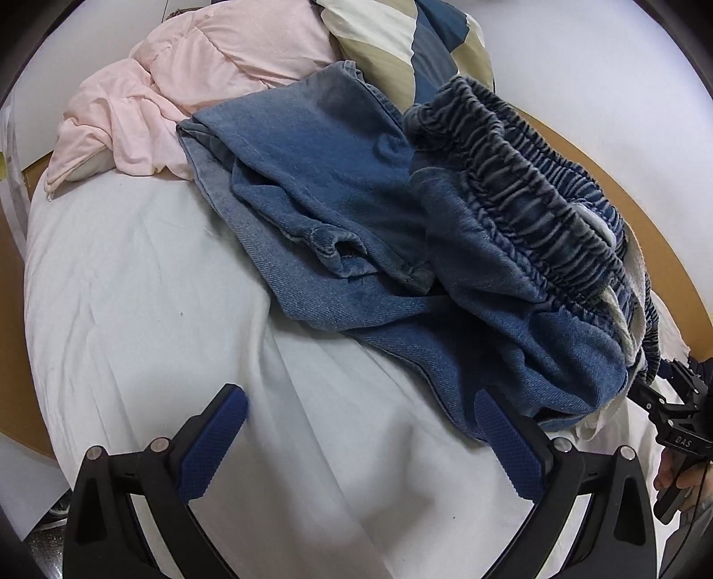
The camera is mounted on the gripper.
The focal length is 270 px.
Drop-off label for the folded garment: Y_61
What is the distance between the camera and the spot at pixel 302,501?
97 mm
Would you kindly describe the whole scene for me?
A pair of blue denim trousers with a gathered waistband lies crumpled on a bed covered with a plain white sheet. Behind it are a bunched-up pale pink cloth and a striped fabric item. Dark gripper fingers with blue pads show at the bottom, and a hand holding a black device is at the right edge.
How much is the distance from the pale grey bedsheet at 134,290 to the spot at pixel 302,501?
164 mm
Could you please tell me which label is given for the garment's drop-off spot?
Y_61
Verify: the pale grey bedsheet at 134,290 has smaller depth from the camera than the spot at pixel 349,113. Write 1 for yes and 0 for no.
1
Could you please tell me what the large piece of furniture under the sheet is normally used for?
Sleeping or resting on.
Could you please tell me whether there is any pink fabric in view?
Yes, there is.
